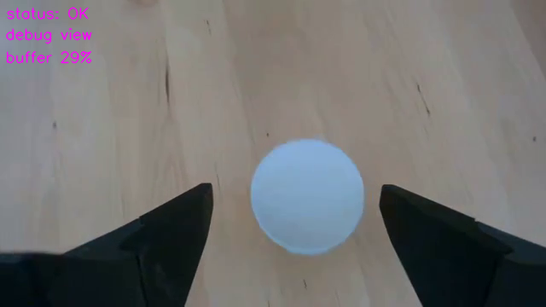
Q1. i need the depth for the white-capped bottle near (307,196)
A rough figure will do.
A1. 11 cm

